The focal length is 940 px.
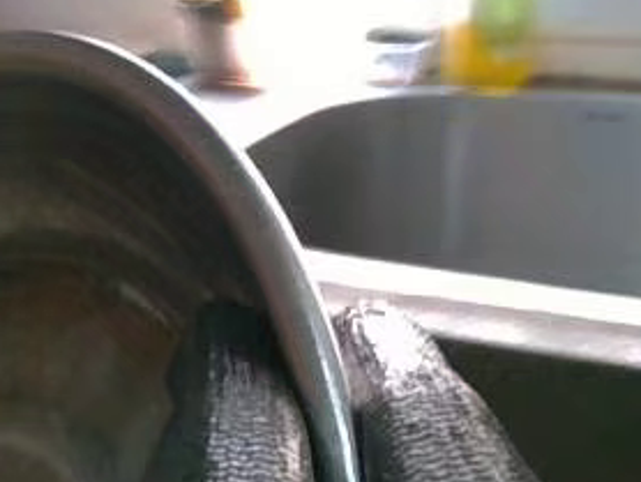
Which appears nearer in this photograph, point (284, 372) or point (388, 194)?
point (284, 372)

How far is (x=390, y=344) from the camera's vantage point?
0.275 feet

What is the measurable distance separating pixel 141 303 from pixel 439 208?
0.696m

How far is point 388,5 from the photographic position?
883 millimetres

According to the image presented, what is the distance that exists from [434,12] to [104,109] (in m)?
0.788

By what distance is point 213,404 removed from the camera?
72mm

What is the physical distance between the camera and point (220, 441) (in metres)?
0.068

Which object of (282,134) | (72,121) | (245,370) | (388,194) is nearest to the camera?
(245,370)

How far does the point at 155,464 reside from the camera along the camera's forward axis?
6.9cm

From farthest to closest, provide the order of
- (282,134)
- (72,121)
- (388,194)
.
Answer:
1. (388,194)
2. (282,134)
3. (72,121)

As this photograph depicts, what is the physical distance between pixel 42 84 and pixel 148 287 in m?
0.034

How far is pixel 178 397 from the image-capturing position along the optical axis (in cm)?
7.6

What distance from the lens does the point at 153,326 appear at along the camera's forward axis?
14.0 cm

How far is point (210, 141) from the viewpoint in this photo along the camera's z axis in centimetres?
9.5

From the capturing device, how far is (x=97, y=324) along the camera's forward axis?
0.148m

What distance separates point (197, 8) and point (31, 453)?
2.311ft

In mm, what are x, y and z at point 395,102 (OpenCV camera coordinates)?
(61, -114, 790)

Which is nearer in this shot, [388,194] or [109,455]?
[109,455]

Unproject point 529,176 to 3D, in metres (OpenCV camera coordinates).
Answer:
(0.174, -0.054, 0.814)

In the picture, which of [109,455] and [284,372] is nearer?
[284,372]

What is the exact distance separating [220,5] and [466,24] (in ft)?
0.677

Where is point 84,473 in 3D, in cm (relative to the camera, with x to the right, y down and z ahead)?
(-3.7, 3.7, 14.4)
